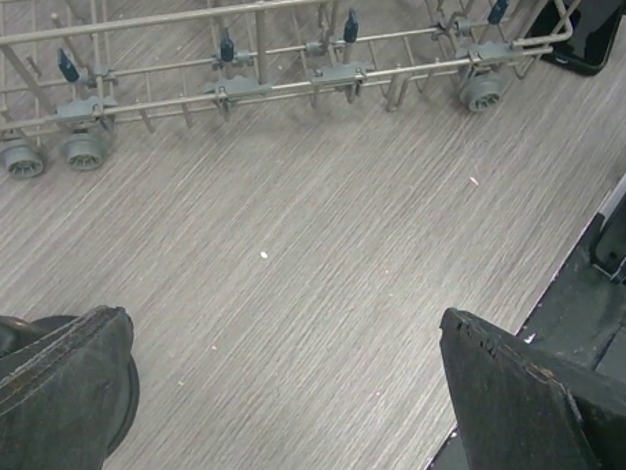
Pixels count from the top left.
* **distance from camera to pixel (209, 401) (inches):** 15
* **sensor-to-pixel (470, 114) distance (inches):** 19
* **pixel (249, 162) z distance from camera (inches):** 18
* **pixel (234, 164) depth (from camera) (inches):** 18
